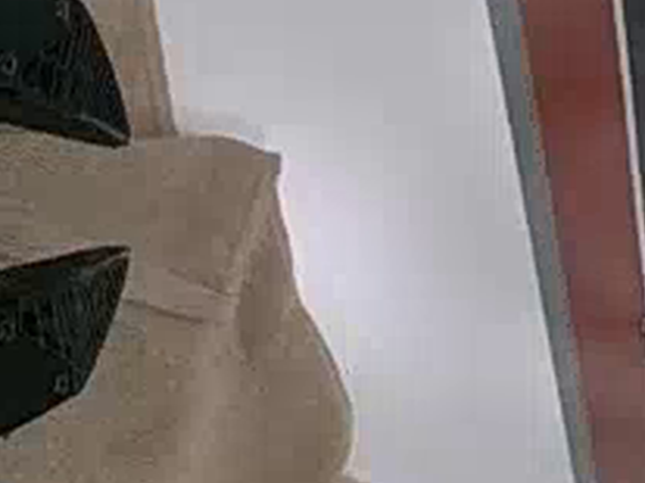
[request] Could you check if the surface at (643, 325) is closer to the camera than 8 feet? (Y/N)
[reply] N
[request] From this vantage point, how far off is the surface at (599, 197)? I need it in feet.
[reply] 9.4 feet
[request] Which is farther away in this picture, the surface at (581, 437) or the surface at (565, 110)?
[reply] the surface at (581, 437)
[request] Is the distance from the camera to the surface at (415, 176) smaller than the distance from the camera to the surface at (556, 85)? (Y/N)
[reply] Y
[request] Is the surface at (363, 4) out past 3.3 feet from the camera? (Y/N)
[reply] N
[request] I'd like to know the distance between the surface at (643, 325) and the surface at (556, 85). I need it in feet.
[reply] 5.4 feet
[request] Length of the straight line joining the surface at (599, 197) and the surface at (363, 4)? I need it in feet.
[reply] 8.8 feet
